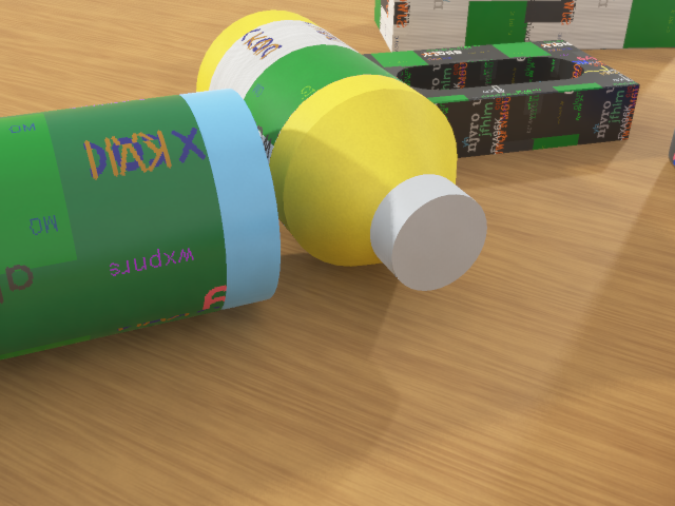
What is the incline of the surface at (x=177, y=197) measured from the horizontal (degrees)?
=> 57
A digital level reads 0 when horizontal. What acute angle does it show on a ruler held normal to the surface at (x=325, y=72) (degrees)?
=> 77
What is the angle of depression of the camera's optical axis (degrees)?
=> 32
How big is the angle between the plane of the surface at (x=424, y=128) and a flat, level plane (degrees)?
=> 42
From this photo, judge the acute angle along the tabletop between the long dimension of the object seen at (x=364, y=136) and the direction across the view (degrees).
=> 65
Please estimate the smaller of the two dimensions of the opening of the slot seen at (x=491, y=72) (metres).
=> 0.03
